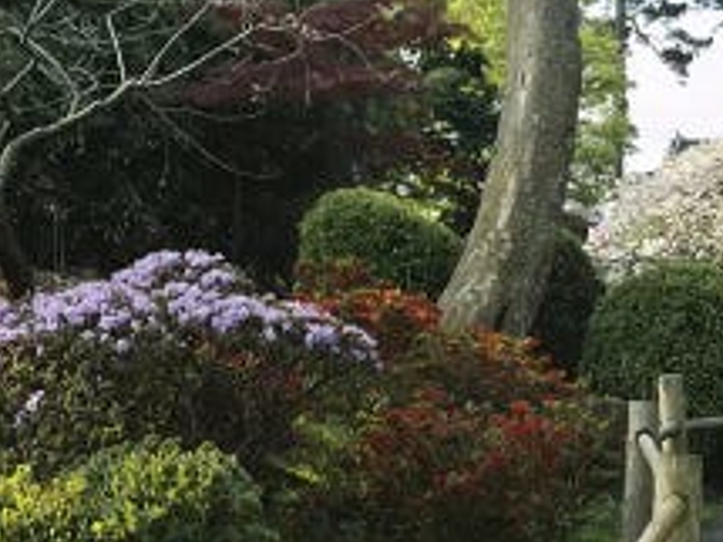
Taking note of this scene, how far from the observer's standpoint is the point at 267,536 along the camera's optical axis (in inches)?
202

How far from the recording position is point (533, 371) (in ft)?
27.2

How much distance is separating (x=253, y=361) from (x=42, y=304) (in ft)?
2.81

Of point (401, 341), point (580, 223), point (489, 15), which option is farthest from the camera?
point (489, 15)

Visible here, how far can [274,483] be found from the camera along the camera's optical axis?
21.8ft

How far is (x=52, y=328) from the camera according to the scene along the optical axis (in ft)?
19.5

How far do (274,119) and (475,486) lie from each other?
10.0 meters

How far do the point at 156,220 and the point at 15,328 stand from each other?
975 cm

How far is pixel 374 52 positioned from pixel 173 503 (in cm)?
924

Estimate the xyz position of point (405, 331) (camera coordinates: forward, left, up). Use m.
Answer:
(8.79, -0.28, -0.37)

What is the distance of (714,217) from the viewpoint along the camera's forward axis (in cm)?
2203

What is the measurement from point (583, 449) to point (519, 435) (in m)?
0.56

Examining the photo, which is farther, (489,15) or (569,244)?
(489,15)

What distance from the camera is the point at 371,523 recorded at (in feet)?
21.6

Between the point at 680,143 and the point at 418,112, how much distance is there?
831 inches

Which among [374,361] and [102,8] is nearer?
[374,361]

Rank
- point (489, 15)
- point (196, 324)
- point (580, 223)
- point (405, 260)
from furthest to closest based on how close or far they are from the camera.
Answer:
1. point (489, 15)
2. point (580, 223)
3. point (405, 260)
4. point (196, 324)

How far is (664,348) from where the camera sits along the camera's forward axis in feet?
31.3

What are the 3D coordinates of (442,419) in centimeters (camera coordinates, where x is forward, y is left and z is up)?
(647, -37, -66)

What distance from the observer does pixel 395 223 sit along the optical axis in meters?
11.9

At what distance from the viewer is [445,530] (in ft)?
20.9

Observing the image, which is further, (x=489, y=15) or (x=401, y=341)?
(x=489, y=15)

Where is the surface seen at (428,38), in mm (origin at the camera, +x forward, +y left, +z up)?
(13643, -656, 2167)
